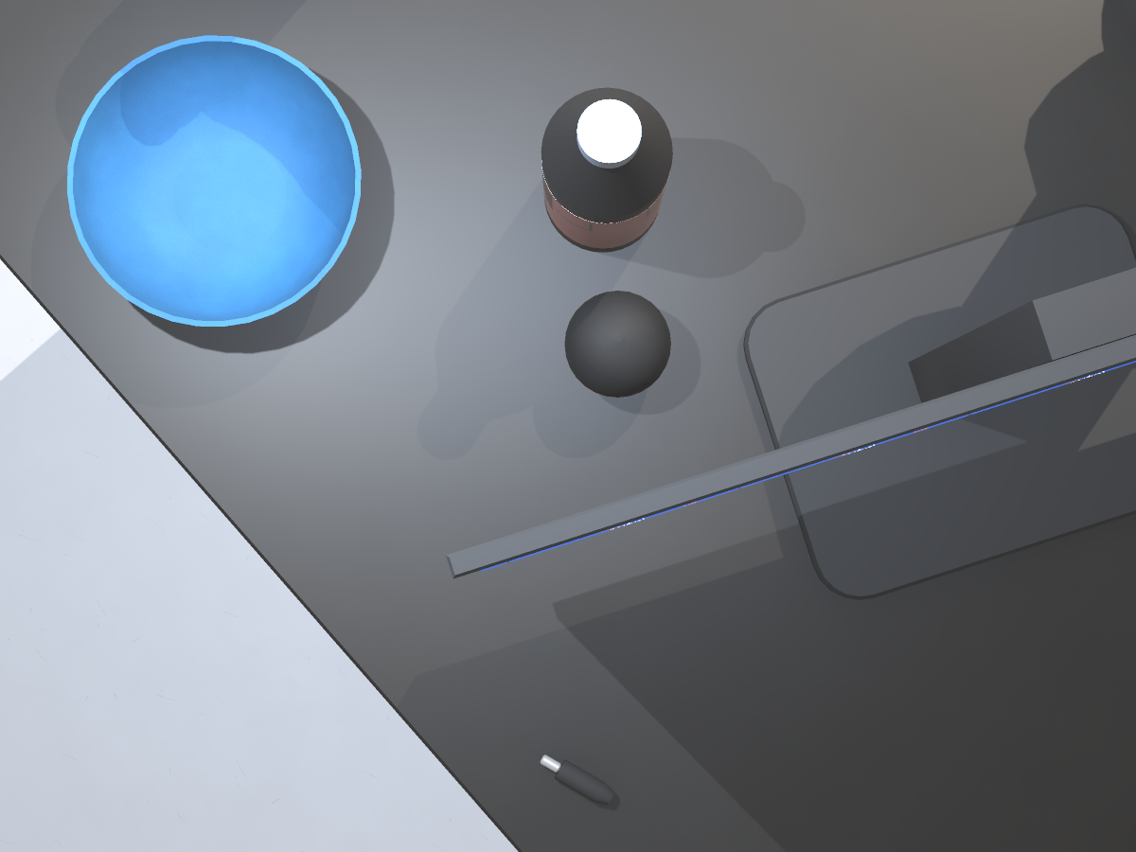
Relative to the camera, is the bowl located at column 214, row 181 nearer than the bottle located at column 605, row 168? (Y/N)
N
i need the depth for the monitor located at column 950, row 468
about 100.6 cm
Please report the distance between the lens and pixel column 280, row 721.
about 165.6 cm
